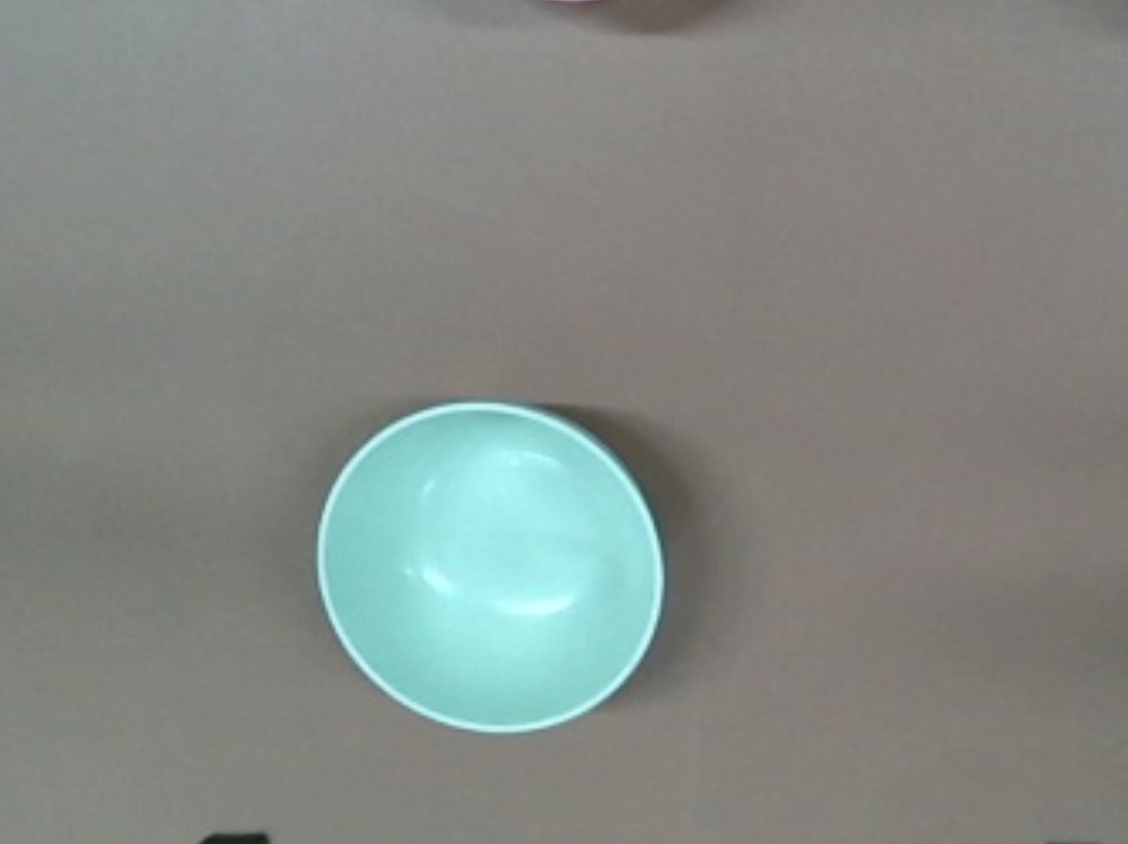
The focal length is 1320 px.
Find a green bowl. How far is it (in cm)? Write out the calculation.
Location: (489, 544)
Endpoints: (320, 567), (662, 567)
Size in pixels = 662 − 320 = 342 px
Actual size ≈ 13.6 cm
Depth = focal length × actual size ÷ size in pixels = 1320 × 13.6 ÷ 342 = 52.5 cm
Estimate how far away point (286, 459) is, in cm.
55.7
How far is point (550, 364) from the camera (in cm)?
54.2
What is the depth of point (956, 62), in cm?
50.5
